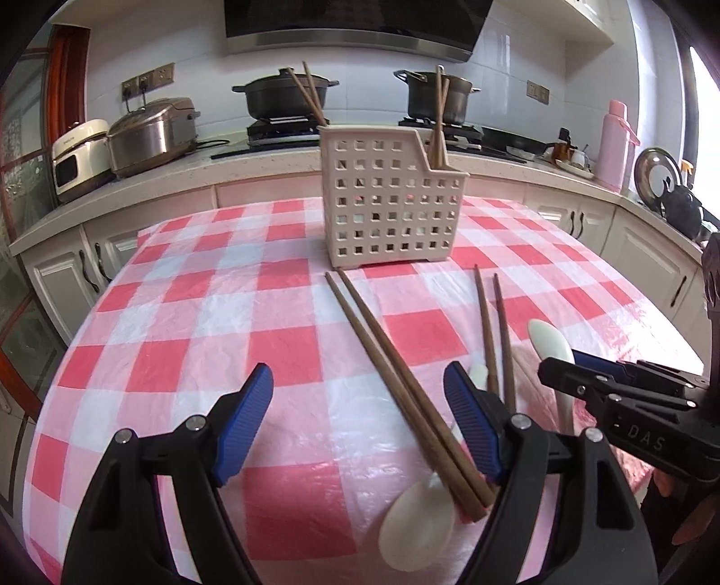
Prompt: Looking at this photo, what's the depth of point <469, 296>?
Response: approx. 26.1 centimeters

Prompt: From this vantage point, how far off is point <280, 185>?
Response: approx. 47.6 centimeters

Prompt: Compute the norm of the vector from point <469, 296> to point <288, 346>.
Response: approx. 17.6 centimeters

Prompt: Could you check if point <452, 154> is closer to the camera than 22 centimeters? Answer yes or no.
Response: no

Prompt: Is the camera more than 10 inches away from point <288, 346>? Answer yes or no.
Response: no

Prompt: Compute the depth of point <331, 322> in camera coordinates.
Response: approx. 22.8 centimeters

